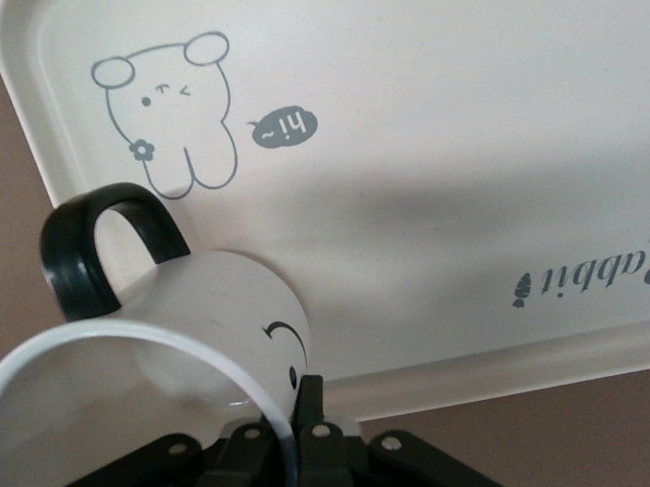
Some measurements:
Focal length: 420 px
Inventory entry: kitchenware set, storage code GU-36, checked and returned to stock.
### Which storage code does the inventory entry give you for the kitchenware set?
GU-36

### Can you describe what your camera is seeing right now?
My black gripper is at the bottom of the view, at the rim of a white mug with a black handle. Behind the mug is a pale tray with a cartoon rabbit-like character and some lettering, which appear upside down from here. The tray rests on a brownish surface.

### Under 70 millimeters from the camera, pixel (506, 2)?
no

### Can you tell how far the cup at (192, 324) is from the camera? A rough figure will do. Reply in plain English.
Maybe 111 millimeters.

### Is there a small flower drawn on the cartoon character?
Yes, there is.

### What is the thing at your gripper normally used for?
It is normally used for drinking beverages.

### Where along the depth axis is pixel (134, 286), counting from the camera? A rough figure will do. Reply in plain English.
Estimated at 145 millimeters.

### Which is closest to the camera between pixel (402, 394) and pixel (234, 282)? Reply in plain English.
I'd say pixel (234, 282).

